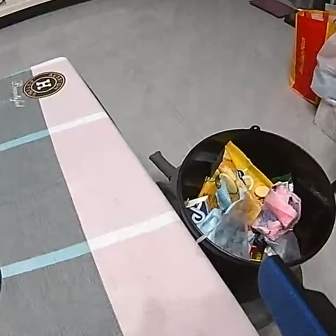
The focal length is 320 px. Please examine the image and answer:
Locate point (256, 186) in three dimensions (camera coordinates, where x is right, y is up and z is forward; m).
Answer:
(0.141, -0.028, 0.487)

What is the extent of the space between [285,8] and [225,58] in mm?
895

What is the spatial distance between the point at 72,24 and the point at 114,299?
5.495ft

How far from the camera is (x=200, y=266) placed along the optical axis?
1.124ft

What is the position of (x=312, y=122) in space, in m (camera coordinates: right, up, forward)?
(0.568, 0.175, 1.133)

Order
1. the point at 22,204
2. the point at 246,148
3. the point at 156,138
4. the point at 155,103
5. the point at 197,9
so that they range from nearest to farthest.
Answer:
the point at 22,204
the point at 246,148
the point at 156,138
the point at 155,103
the point at 197,9

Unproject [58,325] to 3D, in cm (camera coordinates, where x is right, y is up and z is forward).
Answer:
(-11.2, -16.8, 29.0)

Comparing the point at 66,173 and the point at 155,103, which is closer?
the point at 66,173

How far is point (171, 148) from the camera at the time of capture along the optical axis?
1.024m

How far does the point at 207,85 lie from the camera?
1247mm

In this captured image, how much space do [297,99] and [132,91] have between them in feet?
2.232

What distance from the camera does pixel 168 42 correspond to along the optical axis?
1469 mm

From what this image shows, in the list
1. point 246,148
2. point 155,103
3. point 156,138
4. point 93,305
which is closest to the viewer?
point 93,305

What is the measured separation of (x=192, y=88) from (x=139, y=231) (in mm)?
956

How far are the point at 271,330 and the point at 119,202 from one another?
0.545 meters

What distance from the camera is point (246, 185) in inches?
19.09

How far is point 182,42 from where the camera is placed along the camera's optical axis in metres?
1.469

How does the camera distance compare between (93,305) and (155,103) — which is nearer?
(93,305)

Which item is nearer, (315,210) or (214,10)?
(315,210)

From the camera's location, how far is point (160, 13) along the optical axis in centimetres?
168.5

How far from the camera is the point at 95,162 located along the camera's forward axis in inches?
16.97

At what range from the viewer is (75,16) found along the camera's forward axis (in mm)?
1664

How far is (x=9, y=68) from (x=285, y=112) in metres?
1.264
